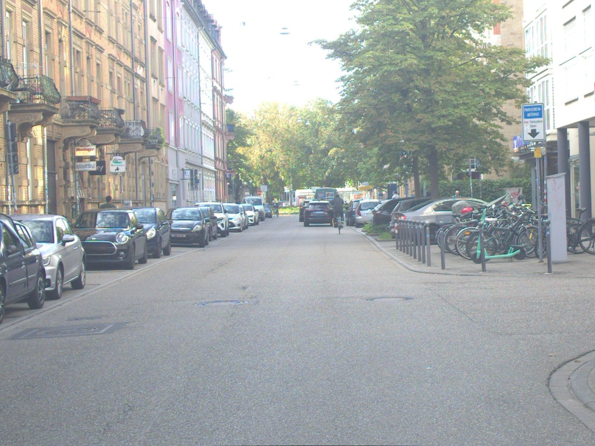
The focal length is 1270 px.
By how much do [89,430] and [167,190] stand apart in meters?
62.0

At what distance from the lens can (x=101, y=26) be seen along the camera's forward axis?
51900mm

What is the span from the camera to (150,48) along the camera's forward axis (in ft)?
218

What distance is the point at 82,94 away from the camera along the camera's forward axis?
4751cm

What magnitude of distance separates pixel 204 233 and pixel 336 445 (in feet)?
127

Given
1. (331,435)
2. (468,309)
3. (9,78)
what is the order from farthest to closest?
(9,78) → (468,309) → (331,435)

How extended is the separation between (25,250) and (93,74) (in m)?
33.4

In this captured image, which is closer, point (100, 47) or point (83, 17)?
point (83, 17)

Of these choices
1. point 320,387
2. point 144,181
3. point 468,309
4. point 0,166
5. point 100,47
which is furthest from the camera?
point 144,181

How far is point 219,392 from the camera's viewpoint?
1015 centimetres

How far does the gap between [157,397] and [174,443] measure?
188cm

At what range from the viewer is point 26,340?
1533cm

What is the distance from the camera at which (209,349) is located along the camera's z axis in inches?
515

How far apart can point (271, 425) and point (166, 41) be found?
64323 millimetres

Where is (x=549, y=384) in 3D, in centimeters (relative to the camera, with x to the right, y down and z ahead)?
(207, 131, 1042)

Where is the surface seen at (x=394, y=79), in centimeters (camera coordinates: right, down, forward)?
(361, -534, 4756)

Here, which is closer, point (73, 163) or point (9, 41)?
point (9, 41)

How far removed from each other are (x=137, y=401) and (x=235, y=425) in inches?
55.5

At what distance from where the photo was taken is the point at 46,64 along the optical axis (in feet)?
136

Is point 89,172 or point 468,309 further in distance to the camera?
point 89,172

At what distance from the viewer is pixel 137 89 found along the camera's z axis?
62.3 meters

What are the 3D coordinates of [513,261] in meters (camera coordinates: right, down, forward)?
(4.53, 0.81, 26.68)

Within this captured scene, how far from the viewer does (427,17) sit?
4396 cm
